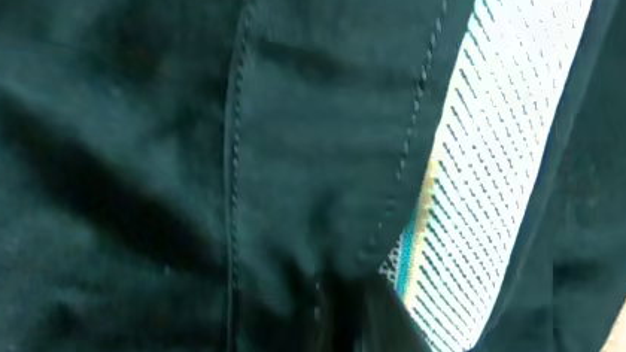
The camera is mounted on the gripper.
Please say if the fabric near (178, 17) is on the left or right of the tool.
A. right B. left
B. left
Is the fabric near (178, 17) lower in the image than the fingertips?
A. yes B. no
B. no
